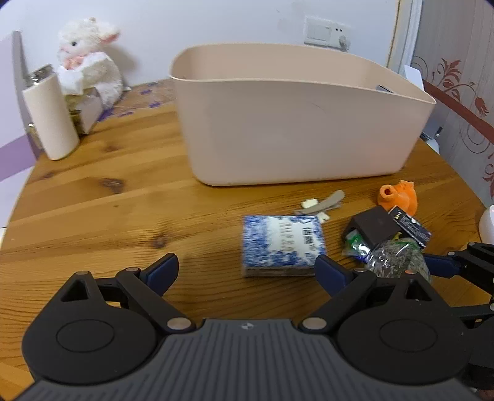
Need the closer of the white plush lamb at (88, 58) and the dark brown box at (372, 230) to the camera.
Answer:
the dark brown box
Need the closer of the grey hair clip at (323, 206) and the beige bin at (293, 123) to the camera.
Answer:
the beige bin
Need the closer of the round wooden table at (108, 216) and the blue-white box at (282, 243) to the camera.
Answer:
the blue-white box
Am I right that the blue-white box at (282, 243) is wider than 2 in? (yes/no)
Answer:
yes
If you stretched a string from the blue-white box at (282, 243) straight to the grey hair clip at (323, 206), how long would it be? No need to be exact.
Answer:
7 cm
